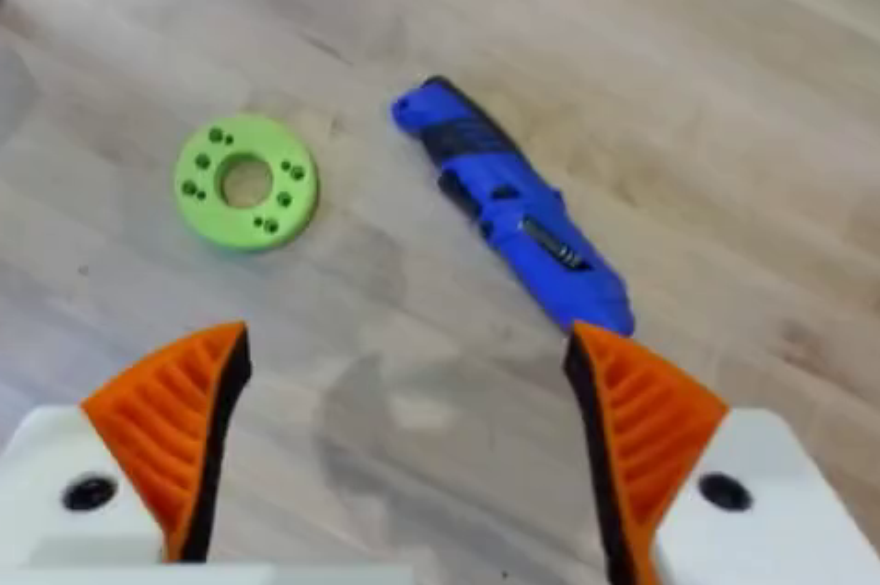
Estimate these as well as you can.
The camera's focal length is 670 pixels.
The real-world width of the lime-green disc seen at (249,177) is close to 91 millimetres.
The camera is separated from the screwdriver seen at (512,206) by 411 millimetres.
